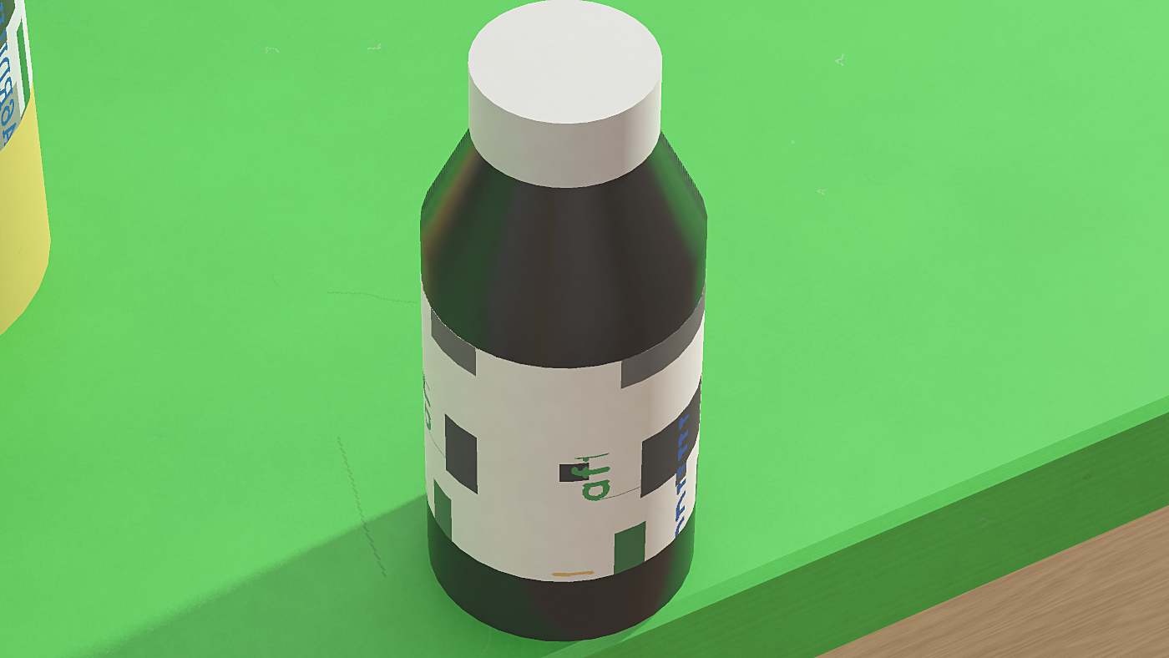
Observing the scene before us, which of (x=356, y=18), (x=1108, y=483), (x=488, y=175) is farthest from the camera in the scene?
(x=356, y=18)

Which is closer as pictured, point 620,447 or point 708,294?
point 620,447

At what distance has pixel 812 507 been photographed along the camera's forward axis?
0.688 meters

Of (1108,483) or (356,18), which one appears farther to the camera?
(356,18)

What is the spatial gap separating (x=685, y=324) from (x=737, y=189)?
12.4cm

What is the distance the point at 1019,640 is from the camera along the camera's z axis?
1918mm

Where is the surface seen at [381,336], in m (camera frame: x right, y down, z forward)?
(-0.037, 0.001, 0.718)

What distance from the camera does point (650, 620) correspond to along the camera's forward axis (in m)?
0.669

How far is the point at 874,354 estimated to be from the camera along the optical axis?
2.349 feet

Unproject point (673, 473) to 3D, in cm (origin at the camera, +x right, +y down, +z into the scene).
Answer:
(1.5, 2.4, 64.9)

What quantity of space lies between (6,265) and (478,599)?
0.113m

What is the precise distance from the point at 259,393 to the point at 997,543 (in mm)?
135

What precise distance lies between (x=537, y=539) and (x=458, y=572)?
0.073 ft

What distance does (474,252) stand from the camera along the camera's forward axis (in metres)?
0.615

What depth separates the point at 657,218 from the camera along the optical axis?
614 mm

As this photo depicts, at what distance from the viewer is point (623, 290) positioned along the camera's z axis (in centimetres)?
61.3

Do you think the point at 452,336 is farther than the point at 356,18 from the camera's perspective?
No

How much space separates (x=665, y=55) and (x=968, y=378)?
0.346ft

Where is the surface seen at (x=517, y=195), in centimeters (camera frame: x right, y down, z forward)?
(-1.0, -2.1, 60.8)

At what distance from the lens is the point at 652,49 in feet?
1.997

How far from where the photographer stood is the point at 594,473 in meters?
0.637

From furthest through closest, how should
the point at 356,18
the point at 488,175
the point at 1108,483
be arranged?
1. the point at 356,18
2. the point at 1108,483
3. the point at 488,175

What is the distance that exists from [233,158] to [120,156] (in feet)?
0.071
